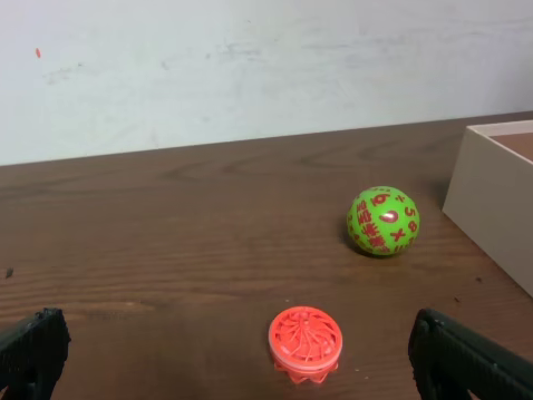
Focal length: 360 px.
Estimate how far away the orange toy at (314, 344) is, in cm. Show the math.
True size ≈ 5.0 cm
Opposite edges: (270, 344), (341, 344)
Apparent size = 341 - 270 = 71 px
Distance from the camera = focal length * true size / apparent size = 360 * 5.0 / 71 = 25.4 cm
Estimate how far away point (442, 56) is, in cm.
56.6
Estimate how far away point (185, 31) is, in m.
0.505
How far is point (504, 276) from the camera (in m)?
0.324
